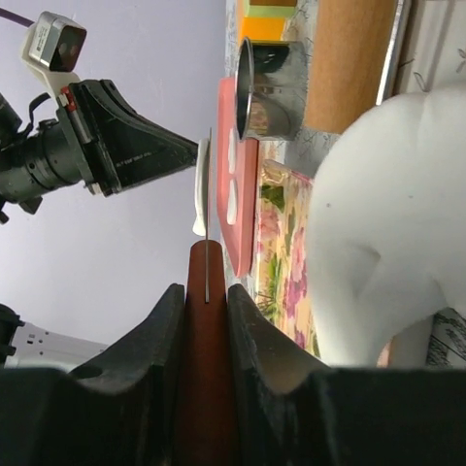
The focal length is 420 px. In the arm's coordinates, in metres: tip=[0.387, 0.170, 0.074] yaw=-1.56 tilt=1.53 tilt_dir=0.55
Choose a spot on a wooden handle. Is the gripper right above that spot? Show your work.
Wooden handle: pixel (354, 21)
Where the gripper would land: (318, 289)
Error right in the image ≈ 0.029 m
Error up in the image ≈ 0.086 m
Image right, in the arm's axes = (cos(yaw), sin(yaw)) = (cos(-1.56), sin(-1.56)) = (0.011, -1.000)
Image up, in the arm's axes = (-sin(yaw), cos(yaw)) = (1.000, 0.011)
Move = error right · image right + error up · image up = 0.029 · (0.011, -1.000) + 0.086 · (1.000, 0.011) = (0.086, -0.028) m
Goal = tip + move = (0.387, 0.170) + (0.086, -0.028) = (0.473, 0.142) m
Distance to move = √(0.086² + (-0.028)²) = 0.090 m
Lined up (within 0.02 m)? 0.090 ≥ 0.02, so no
